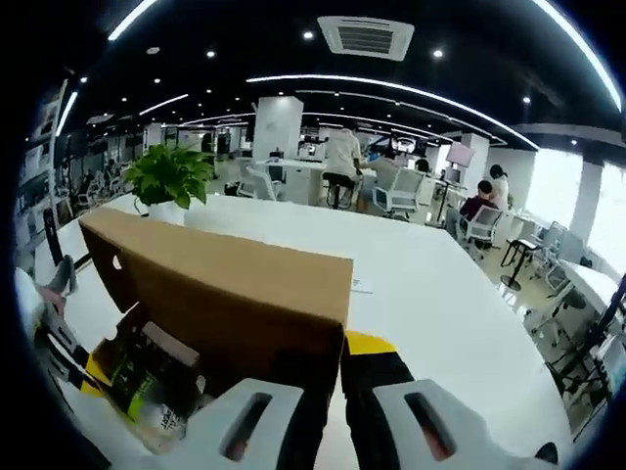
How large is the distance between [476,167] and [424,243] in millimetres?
5122

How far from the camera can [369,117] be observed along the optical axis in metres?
5.055

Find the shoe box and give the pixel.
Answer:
(235,294)

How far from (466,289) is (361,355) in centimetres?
56.8

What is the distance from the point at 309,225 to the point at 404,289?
442 millimetres

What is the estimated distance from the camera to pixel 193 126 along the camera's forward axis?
4523 mm

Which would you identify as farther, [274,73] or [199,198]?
[274,73]

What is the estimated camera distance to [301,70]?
9.528 feet

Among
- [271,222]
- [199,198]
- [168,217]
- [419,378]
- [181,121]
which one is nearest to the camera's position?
[419,378]

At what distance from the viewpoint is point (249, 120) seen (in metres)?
4.776

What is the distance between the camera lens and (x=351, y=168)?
2529 millimetres

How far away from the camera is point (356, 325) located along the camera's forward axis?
1.203ft

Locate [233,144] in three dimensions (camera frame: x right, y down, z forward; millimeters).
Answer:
(-2750, -2705, 5020)

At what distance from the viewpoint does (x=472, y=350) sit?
0.974 feet

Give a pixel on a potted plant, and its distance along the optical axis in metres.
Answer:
[168,176], 0.475 metres

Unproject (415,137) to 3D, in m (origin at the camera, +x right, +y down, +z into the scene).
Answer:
(1.393, -1.637, 2.849)

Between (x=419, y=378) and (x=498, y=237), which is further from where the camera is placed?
(x=498, y=237)

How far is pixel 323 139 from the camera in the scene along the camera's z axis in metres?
5.342

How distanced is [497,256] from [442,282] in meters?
3.609
